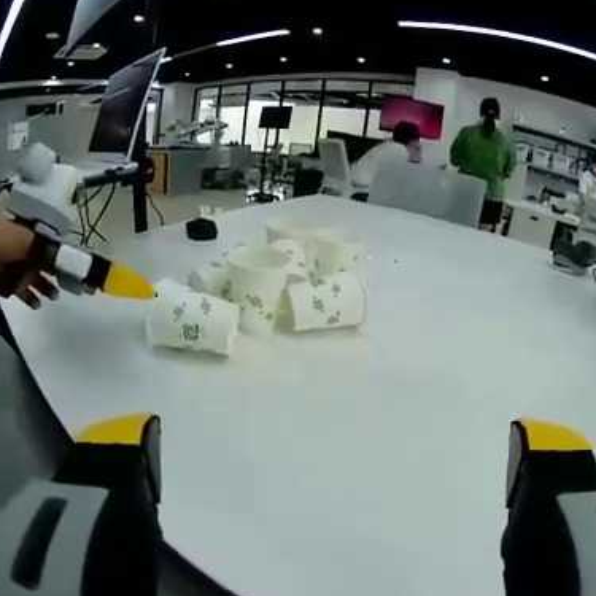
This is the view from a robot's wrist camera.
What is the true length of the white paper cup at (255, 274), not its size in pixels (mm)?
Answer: Approximately 102 millimeters
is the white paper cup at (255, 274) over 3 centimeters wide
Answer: Yes
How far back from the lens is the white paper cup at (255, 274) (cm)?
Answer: Approximately 34.0 centimeters
